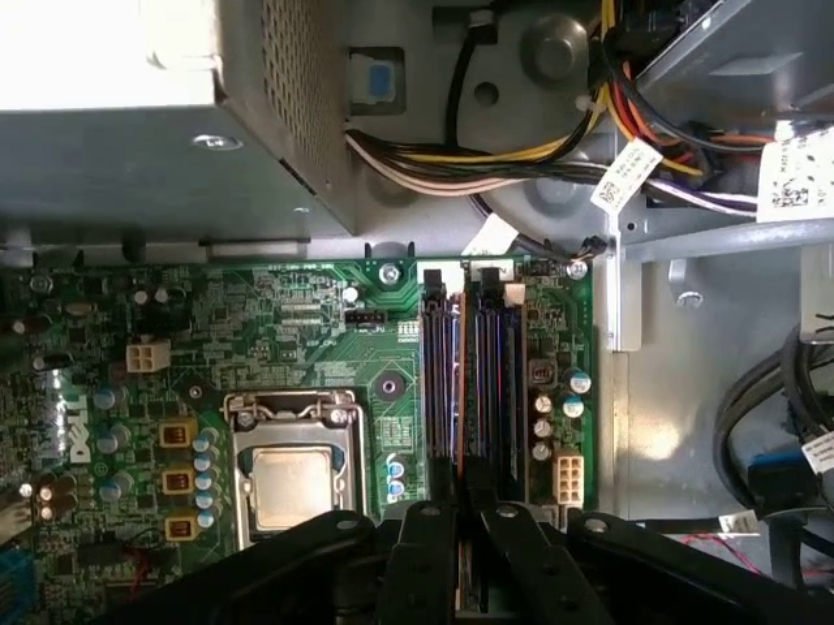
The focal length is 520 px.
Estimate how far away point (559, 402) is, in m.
0.196
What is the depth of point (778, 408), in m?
0.224
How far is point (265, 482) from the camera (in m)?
0.196
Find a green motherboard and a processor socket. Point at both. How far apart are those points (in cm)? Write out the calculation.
Green motherboard: pixel (134, 367), depth ≈ 18.7 cm
Processor socket: pixel (296, 439), depth ≈ 19.6 cm
Difference across the image ≈ 6.4 cm
Depth difference = 19.6 − 18.7 = 0.9 cm
Distance = √(difference across the image² + depth difference²) = √(6.4² + 0.9²) = 6.5 cm
